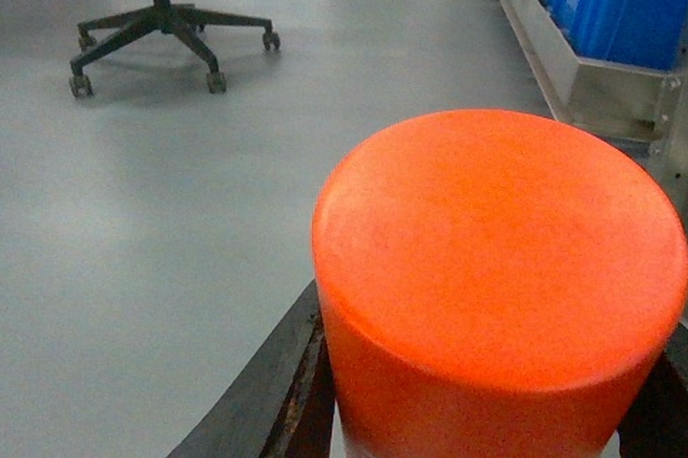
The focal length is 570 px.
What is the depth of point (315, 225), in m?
0.07
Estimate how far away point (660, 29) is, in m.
0.79
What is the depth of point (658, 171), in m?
0.81
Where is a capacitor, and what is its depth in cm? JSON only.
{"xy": [502, 273], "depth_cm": 6.2}
